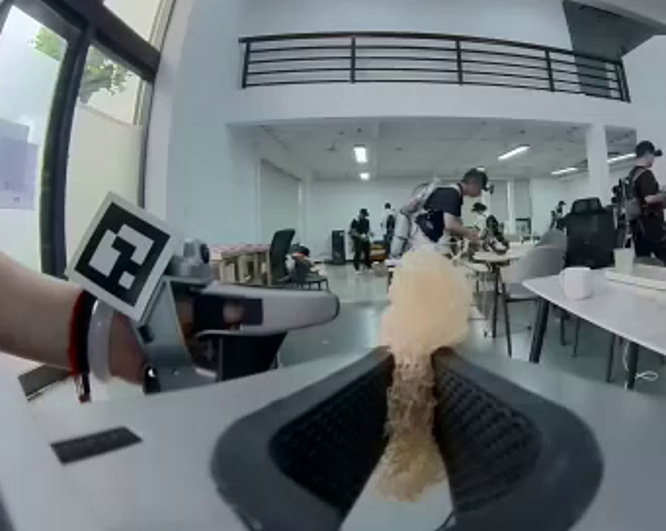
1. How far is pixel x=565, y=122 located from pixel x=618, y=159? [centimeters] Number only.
205.9
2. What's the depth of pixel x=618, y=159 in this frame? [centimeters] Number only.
344.4
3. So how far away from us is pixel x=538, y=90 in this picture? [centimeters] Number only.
280.8
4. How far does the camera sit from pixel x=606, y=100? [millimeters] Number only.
2622
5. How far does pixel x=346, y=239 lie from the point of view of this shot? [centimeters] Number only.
553.3
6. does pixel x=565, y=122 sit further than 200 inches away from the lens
No.
